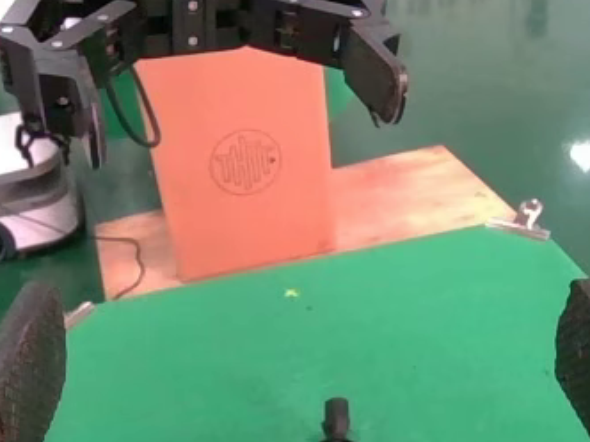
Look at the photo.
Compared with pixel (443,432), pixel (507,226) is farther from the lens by 26 centimetres.
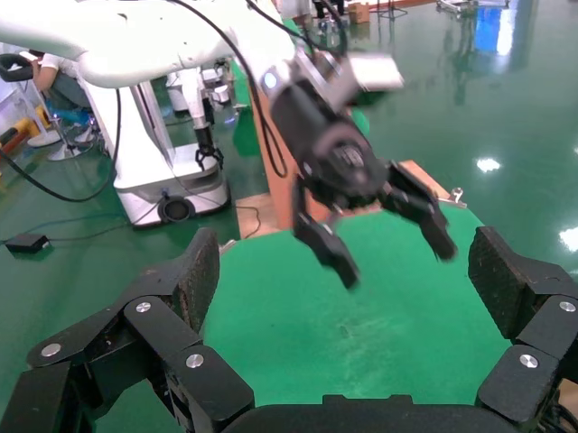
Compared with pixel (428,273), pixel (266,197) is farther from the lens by 153 centimetres.
